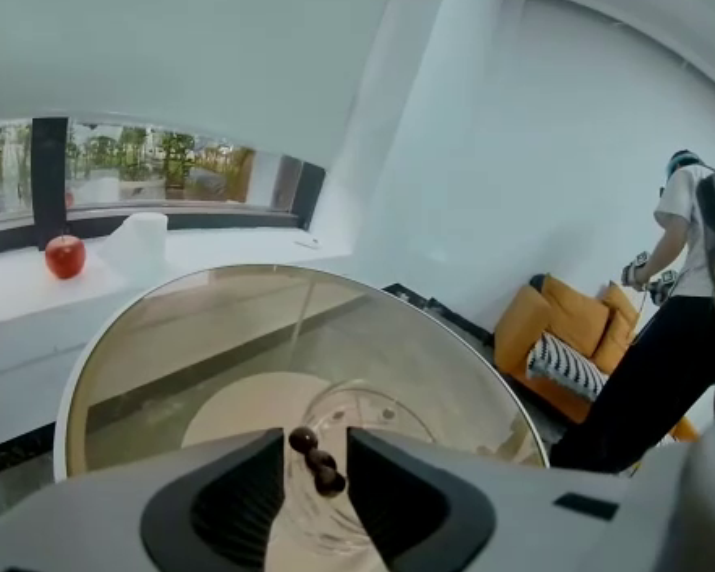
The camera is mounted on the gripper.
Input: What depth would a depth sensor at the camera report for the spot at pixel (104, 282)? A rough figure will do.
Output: 0.30 m
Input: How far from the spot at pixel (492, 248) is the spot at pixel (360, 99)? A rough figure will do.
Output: 1.29 m
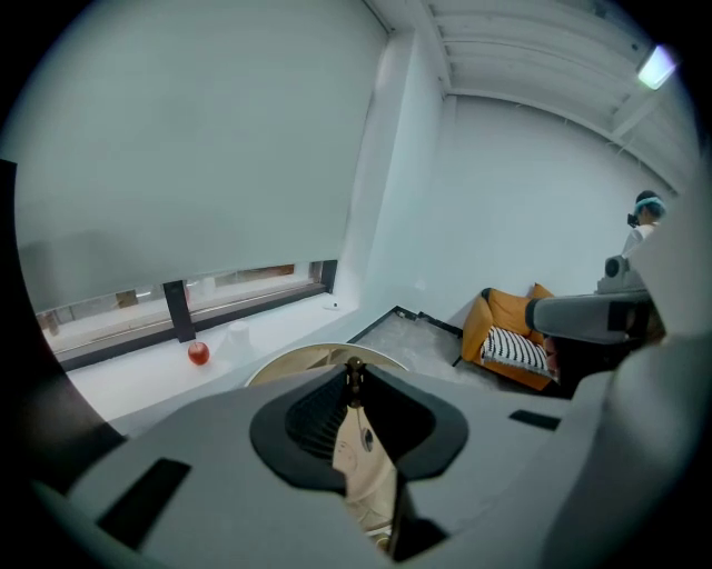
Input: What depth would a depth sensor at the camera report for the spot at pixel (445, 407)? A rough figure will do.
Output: 0.05 m
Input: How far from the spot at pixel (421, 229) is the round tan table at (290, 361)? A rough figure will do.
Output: 1.67 m
